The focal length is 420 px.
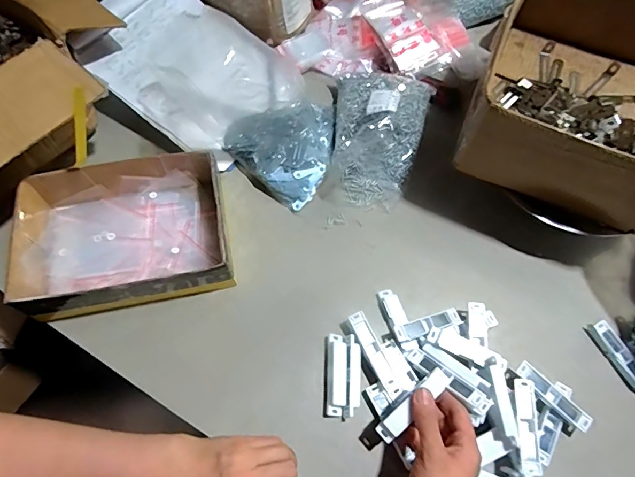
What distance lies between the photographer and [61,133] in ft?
1.93

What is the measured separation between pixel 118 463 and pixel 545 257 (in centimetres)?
57.7

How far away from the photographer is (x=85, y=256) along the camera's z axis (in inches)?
21.81

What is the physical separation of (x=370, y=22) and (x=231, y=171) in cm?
35.3

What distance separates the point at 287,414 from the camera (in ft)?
1.69

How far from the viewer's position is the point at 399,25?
2.316 feet

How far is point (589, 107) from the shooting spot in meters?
0.55

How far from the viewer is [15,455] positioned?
36.3 cm

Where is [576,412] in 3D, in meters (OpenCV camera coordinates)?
(0.296, 0.198, 0.485)

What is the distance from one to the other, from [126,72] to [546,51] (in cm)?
64.1

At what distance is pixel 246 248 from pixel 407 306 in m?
0.23

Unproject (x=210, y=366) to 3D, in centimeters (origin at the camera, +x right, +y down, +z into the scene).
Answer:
(-13.9, 16.7, 55.4)

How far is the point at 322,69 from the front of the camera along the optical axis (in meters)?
0.73

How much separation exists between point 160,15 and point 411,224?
52.0 cm

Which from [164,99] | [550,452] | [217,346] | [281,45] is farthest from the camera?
[281,45]

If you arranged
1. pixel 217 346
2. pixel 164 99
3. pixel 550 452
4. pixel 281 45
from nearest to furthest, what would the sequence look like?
pixel 550 452
pixel 217 346
pixel 164 99
pixel 281 45

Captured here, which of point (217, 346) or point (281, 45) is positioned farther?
point (281, 45)

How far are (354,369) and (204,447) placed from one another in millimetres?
186

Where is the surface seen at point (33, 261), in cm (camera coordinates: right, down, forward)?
(-35.5, 2.9, 53.1)

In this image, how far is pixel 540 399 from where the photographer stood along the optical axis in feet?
1.62

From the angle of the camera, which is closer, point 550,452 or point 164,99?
point 550,452

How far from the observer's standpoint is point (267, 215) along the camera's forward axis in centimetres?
62.0

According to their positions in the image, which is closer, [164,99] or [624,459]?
[624,459]
